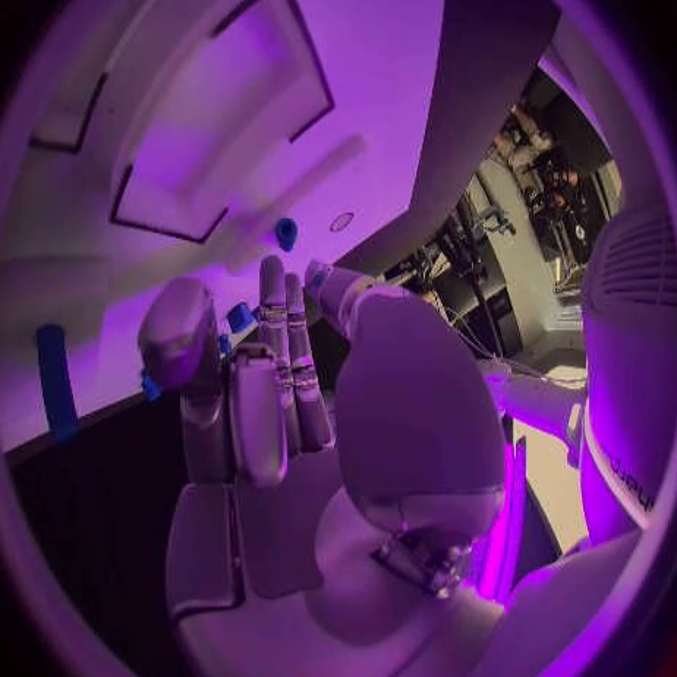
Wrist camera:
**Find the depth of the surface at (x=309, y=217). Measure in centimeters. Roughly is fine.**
13 cm

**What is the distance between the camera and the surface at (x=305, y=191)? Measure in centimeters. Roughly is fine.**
10 cm

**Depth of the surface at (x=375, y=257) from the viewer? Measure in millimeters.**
382 mm

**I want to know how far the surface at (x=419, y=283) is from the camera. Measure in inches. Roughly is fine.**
54 in

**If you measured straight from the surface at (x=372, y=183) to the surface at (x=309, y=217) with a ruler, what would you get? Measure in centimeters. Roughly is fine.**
6 cm

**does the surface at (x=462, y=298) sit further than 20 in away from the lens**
yep

